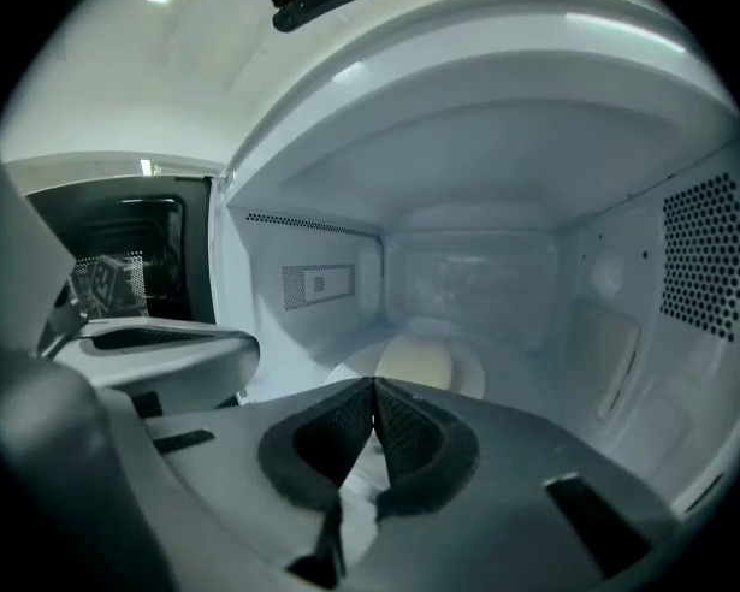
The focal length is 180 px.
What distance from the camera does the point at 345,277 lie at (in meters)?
0.29

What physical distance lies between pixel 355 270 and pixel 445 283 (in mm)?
154

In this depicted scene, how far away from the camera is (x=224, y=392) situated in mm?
71

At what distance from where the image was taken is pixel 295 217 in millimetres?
186

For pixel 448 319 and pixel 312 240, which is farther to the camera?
pixel 448 319

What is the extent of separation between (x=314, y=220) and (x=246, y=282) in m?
0.11

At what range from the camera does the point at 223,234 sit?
129mm

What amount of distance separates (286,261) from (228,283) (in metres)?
0.07

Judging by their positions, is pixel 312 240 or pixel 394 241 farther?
pixel 394 241

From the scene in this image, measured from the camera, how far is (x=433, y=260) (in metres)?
0.29

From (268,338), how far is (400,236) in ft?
0.84

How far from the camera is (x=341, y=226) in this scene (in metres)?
0.25

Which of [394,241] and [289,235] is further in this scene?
[394,241]

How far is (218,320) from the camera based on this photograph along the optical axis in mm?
141

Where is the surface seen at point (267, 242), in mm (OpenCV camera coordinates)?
(-105, -54, 169)

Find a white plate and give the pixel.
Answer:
(478, 377)

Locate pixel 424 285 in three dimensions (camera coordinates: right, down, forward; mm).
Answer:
(96, -18, 315)

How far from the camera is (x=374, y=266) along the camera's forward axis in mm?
325
